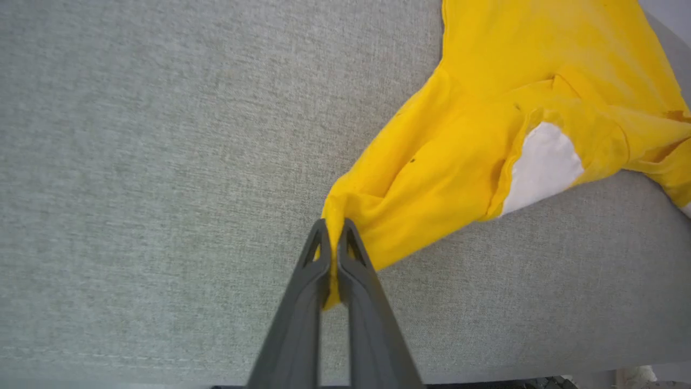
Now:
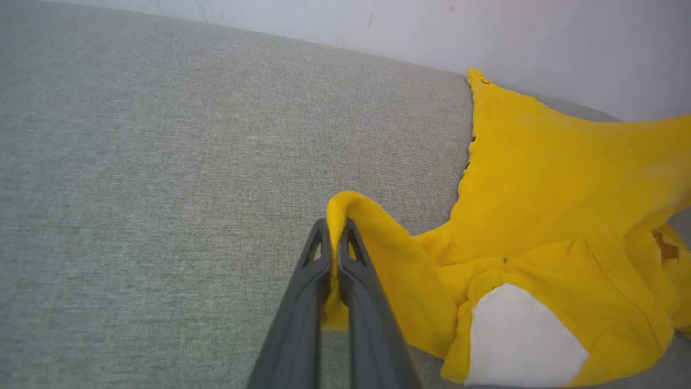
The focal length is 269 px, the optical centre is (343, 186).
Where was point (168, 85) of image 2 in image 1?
out of view
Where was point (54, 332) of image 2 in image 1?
[190, 14]
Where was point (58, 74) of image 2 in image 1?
out of view
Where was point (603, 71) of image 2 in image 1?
out of view
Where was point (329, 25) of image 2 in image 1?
out of view
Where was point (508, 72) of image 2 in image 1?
out of view
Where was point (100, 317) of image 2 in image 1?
[228, 13]
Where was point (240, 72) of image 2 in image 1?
out of view
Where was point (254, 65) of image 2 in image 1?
out of view
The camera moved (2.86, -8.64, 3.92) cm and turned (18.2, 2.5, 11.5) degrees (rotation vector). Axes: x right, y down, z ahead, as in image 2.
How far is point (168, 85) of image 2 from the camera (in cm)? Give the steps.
Same point in image 1: out of view, so can't triangulate
Depth ≈ 20.6 cm
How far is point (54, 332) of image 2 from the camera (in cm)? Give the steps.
Same point in image 1: (190, 14)
Lens distortion: too large to triangulate
Depth ≈ 10.6 cm
